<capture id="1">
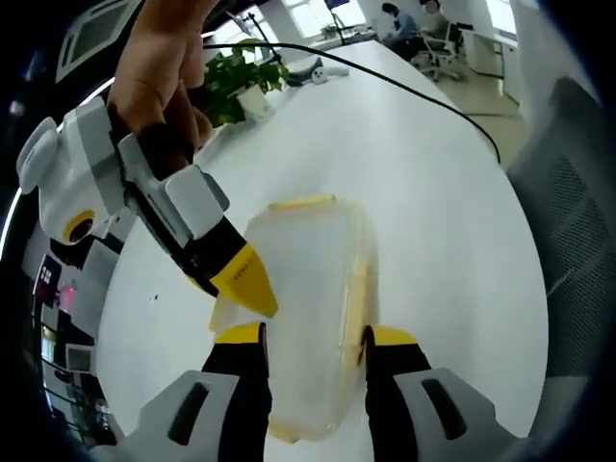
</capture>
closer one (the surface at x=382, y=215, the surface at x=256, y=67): The surface at x=382, y=215.
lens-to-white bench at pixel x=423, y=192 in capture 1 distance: 21.1 centimetres.
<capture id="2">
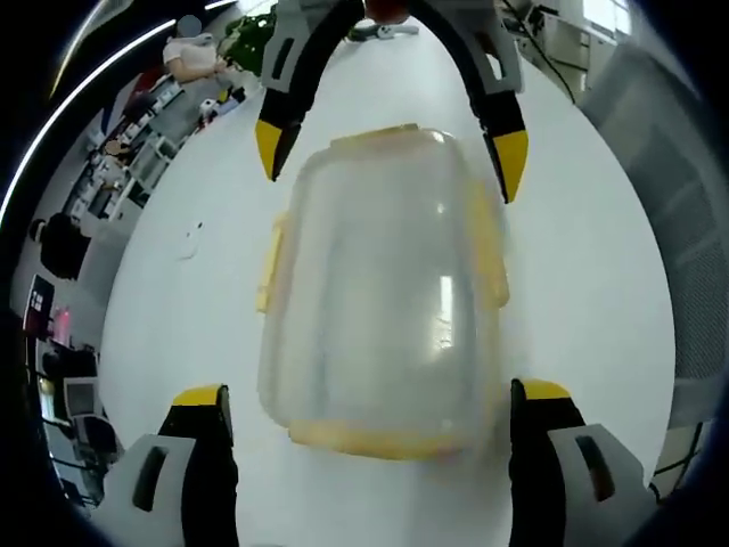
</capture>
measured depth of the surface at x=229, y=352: 20.0 centimetres.
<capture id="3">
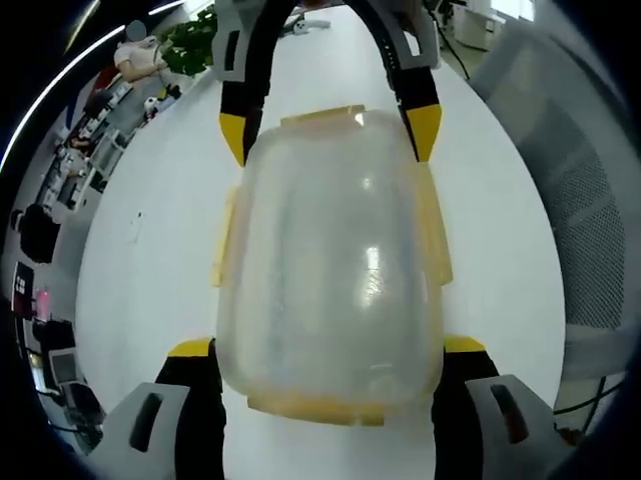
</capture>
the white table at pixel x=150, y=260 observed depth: 23.0 centimetres.
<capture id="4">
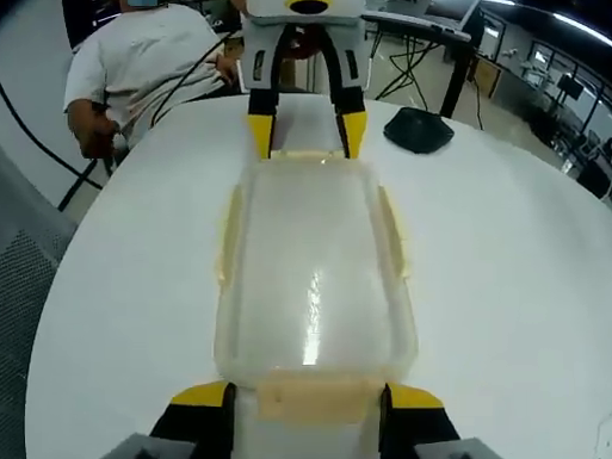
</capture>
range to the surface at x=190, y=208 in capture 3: 23.7 centimetres.
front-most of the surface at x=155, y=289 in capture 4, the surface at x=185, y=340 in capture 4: The surface at x=185, y=340 in capture 4.
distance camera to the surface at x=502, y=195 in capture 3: 15.1 centimetres.
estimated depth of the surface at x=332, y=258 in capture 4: 15.5 centimetres.
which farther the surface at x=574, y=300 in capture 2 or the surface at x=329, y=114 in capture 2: The surface at x=329, y=114 in capture 2.
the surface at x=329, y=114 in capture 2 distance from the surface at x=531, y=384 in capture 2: 40.4 centimetres.
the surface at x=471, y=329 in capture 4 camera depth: 13.2 centimetres.
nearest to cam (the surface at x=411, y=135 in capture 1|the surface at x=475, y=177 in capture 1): The surface at x=475, y=177 in capture 1.
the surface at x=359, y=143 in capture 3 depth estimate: 15.6 centimetres.
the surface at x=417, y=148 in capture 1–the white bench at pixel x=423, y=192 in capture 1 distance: 8.5 centimetres.
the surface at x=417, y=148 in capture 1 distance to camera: 25.0 centimetres.
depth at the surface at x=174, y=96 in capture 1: 8.8 centimetres.
